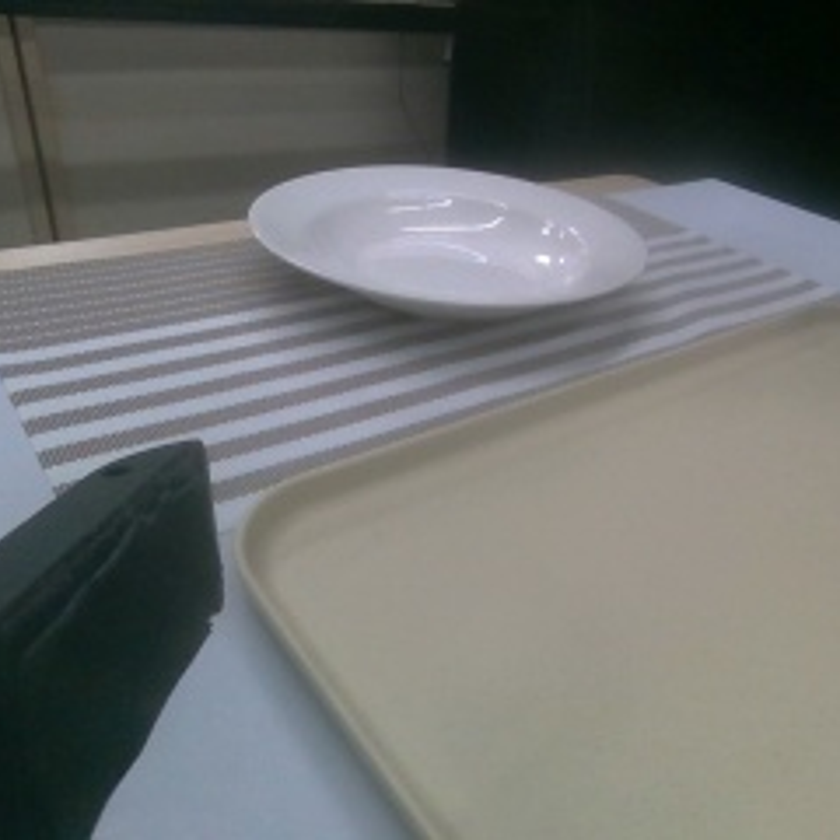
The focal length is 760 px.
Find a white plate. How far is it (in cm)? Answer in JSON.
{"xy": [456, 243], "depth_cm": 46.6}
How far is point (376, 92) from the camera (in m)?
1.689
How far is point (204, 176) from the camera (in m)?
1.516
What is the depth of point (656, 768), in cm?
18.5
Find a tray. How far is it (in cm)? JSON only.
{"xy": [593, 596], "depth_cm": 23.2}
